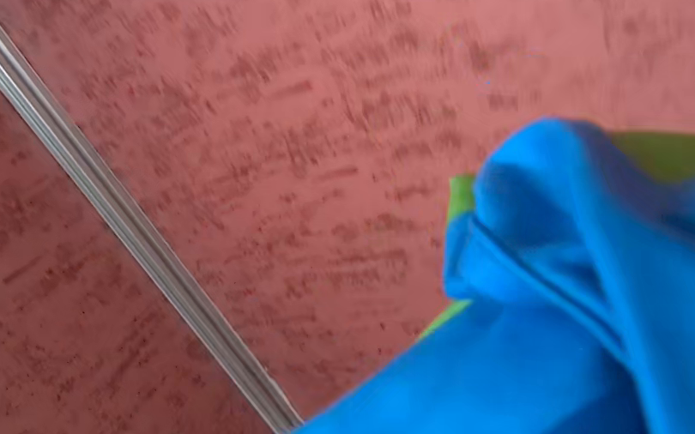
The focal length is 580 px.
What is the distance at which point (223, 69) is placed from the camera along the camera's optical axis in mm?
620

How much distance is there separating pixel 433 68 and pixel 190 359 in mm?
579

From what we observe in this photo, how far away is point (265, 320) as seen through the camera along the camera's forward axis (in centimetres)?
85.1

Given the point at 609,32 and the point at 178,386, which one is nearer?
the point at 609,32

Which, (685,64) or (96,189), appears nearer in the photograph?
(685,64)

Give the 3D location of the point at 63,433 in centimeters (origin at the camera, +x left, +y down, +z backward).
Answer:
(34.5, 25.4, -73.3)

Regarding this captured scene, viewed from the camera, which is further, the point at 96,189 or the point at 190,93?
the point at 96,189

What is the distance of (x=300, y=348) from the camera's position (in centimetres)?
85.2

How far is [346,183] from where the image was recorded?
0.62 meters

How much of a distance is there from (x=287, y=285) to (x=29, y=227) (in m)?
0.31

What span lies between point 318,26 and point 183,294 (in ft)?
1.55

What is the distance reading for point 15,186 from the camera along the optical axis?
2.511 feet

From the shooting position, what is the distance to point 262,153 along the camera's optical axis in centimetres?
65.8

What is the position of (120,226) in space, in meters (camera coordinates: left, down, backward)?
(0.298, 0.020, -0.832)

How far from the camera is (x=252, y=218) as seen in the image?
28.76 inches

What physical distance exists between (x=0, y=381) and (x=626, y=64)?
0.72 metres

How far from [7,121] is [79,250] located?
159mm

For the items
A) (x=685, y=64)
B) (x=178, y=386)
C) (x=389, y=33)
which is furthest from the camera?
(x=178, y=386)

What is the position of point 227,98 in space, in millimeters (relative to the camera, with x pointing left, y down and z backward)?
(117, -108, -638)

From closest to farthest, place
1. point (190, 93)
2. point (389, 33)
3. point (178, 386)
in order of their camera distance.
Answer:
1. point (389, 33)
2. point (190, 93)
3. point (178, 386)

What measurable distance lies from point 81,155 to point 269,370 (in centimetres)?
38.5

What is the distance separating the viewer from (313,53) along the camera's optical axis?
1.817ft

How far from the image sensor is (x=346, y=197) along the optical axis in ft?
2.07
